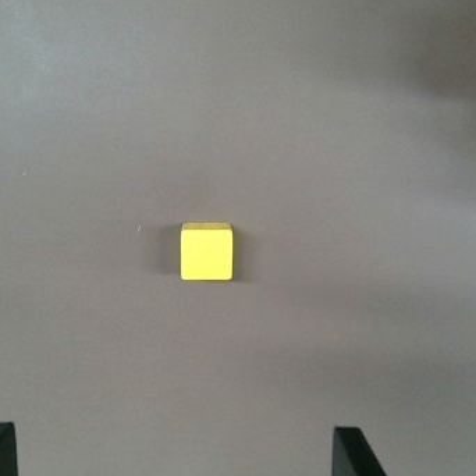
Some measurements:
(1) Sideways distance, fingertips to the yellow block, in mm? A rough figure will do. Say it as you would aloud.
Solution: right by six millimetres
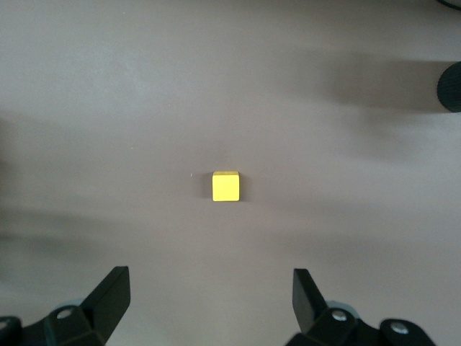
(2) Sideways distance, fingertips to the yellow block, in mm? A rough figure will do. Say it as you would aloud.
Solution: right by three millimetres
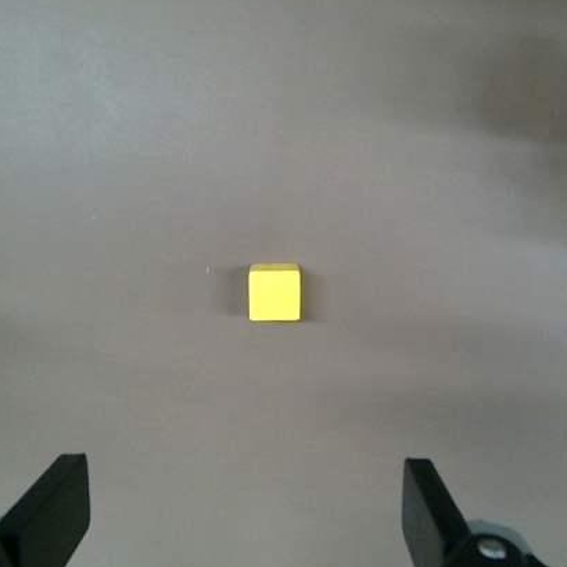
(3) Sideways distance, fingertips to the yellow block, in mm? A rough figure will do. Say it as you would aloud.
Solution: right by three millimetres
